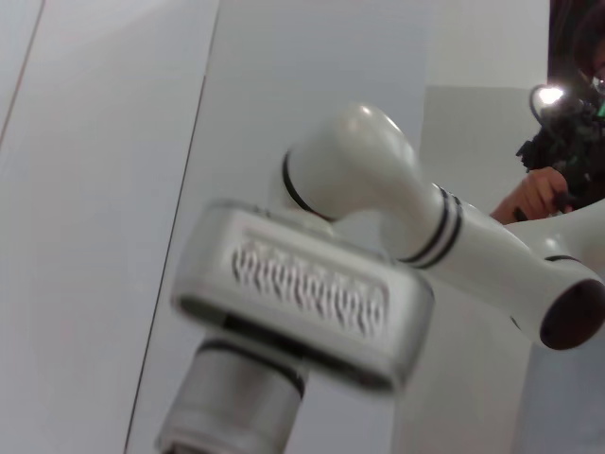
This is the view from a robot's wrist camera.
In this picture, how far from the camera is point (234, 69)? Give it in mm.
about 990 mm
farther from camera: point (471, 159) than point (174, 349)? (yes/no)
yes
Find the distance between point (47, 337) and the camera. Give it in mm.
about 657 mm
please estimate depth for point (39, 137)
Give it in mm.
about 620 mm
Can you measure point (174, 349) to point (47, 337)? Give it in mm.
about 248 mm
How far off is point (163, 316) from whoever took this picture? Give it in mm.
about 892 mm
